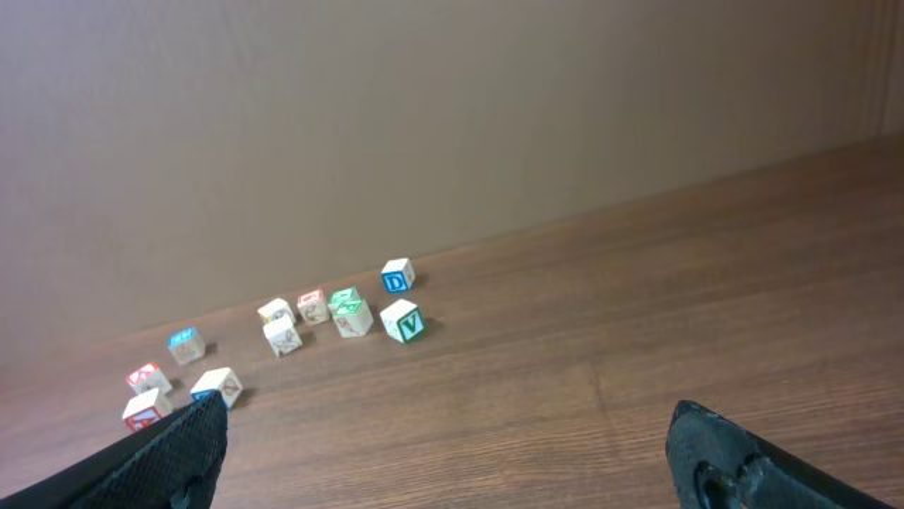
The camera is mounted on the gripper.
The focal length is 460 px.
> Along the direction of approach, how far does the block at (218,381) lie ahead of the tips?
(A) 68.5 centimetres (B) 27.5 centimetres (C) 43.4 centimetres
B
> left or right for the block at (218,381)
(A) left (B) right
A
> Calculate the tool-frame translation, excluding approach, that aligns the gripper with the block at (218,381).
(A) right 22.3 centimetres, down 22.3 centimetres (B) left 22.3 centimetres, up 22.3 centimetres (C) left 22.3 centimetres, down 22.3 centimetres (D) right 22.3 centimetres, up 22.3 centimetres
C
